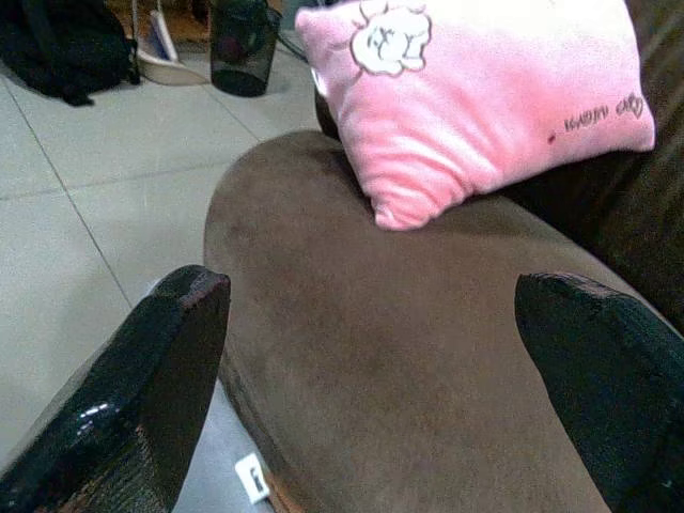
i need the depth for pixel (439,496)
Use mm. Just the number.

287

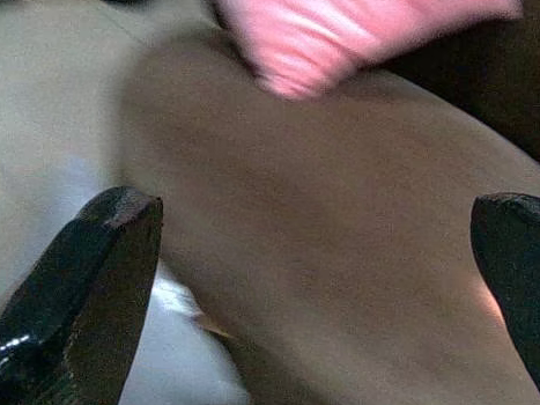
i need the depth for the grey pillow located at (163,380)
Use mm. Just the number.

339

